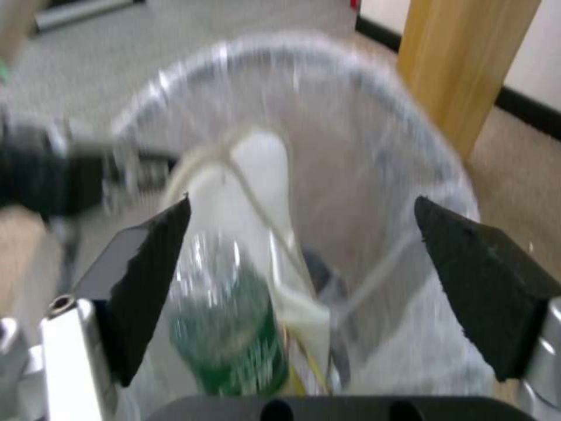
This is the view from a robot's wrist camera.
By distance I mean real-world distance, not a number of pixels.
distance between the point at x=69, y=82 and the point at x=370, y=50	1.10 meters
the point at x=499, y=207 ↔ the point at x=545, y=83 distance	0.34 meters
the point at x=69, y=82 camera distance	1.00 meters
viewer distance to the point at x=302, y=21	1.24 meters
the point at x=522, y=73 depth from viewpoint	0.76 meters
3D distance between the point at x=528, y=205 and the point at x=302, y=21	0.98 meters
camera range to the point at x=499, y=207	0.61 meters
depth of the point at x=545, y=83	0.73 meters
